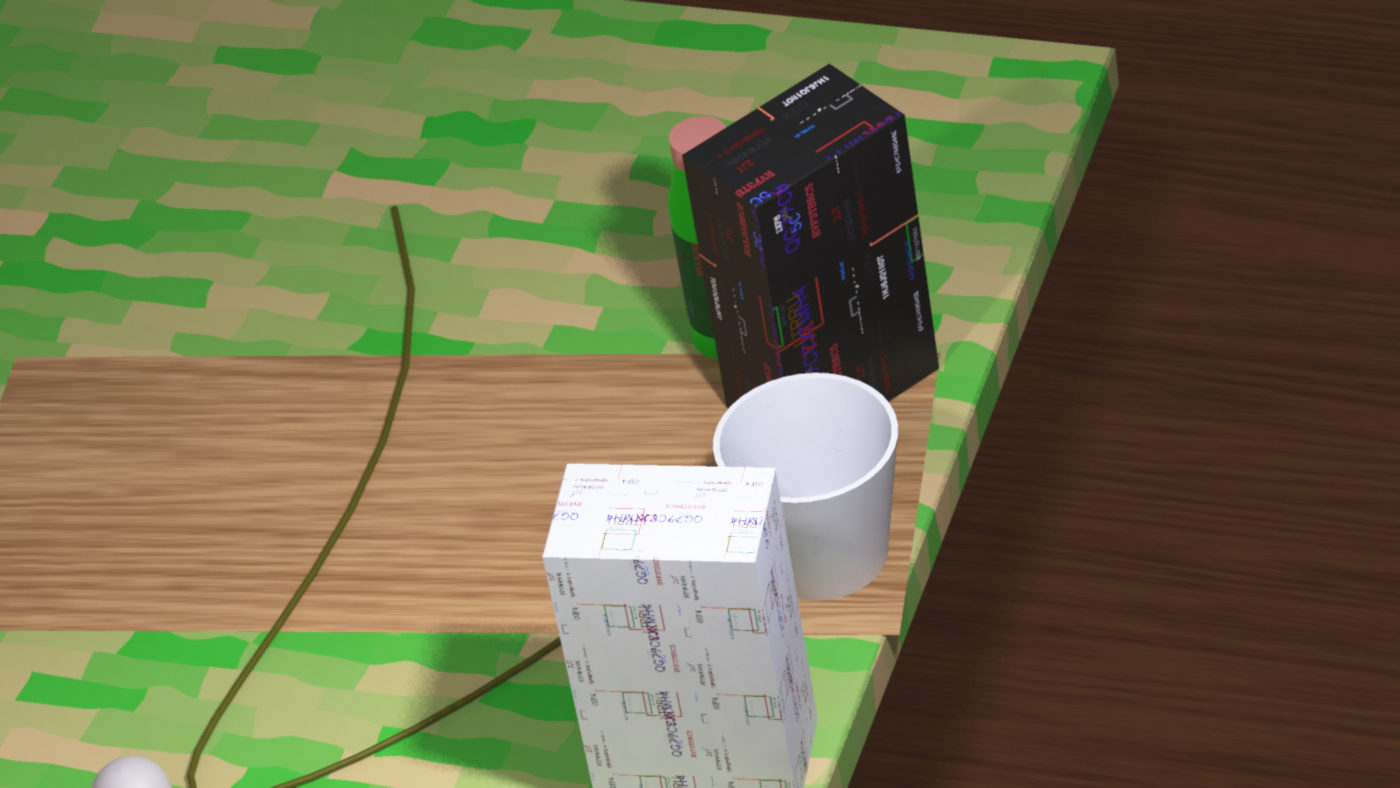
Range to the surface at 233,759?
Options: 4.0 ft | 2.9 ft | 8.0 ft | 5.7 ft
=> 8.0 ft
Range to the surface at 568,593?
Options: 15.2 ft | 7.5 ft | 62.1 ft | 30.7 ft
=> 7.5 ft
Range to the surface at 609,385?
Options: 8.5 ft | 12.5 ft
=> 8.5 ft
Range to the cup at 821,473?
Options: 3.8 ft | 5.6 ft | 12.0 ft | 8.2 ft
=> 8.2 ft
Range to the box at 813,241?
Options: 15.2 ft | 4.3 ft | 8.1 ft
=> 8.1 ft
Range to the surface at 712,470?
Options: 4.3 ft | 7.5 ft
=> 7.5 ft
